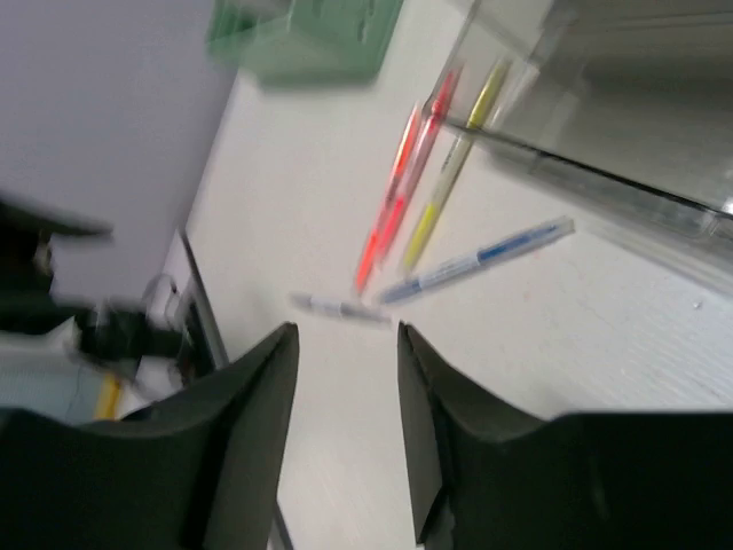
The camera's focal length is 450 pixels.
**Someone sees this photo reflected in a mirror. Which half, left or right, should they look at to find the blue pen at (x=541, y=235)?**
left

**For a narrow frame that holds only half the photo, right or left, which half should go in so the blue pen at (x=541, y=235) is included?**
right

